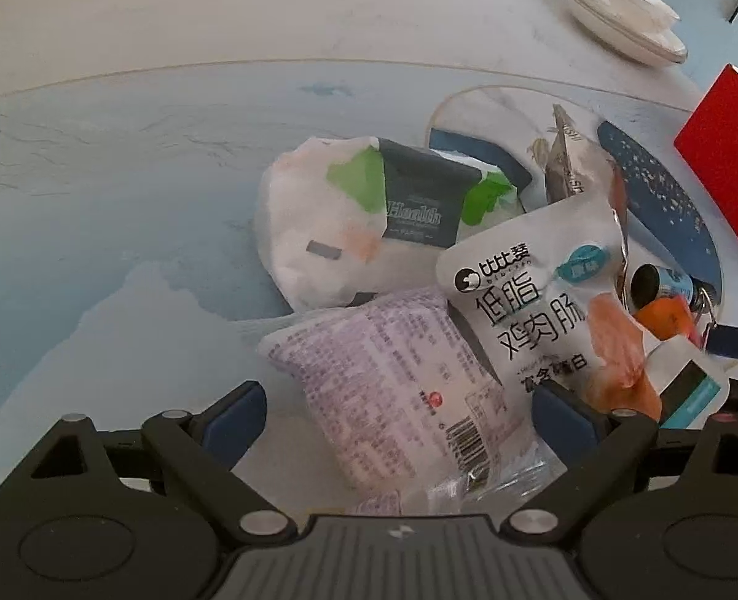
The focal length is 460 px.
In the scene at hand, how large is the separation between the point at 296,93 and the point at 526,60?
9.71 inches

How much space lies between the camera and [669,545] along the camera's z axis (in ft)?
0.15

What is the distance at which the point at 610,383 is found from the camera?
135 millimetres

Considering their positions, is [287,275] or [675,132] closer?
[287,275]

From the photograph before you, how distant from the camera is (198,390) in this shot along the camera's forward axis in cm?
16.8

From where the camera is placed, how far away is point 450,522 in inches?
2.43

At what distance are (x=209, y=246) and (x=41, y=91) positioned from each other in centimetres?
20.5

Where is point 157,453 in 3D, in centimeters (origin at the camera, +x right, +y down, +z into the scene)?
(-4.2, 3.0, 8.0)

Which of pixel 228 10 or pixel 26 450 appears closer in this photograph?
pixel 26 450

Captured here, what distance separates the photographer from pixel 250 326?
187 millimetres

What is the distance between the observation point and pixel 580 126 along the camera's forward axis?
1.100 ft

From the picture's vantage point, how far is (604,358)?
0.450 ft

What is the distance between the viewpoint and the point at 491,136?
0.29m

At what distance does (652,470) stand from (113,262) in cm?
21.4

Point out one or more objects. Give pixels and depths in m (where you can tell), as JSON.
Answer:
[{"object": "purple-printed clear packet", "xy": [404, 391]}, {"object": "table", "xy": [96, 174], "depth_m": 0.212}]

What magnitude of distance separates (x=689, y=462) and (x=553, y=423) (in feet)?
0.17

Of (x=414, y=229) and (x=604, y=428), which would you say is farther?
(x=414, y=229)

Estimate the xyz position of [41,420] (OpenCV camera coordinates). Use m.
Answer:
(-0.131, 0.049, 0.144)
